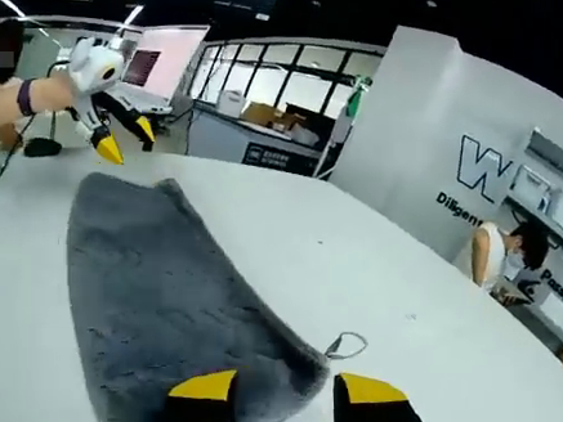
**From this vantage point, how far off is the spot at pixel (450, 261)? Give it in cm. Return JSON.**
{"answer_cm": 243.0}

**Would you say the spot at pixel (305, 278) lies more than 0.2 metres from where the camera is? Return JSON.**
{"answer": true}

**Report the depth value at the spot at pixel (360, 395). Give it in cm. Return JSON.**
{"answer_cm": 7.7}

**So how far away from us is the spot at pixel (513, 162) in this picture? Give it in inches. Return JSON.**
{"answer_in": 78.0}

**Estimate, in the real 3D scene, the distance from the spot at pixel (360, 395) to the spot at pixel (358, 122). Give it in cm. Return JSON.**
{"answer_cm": 310.6}

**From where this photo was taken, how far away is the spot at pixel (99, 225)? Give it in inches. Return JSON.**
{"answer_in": 10.4}

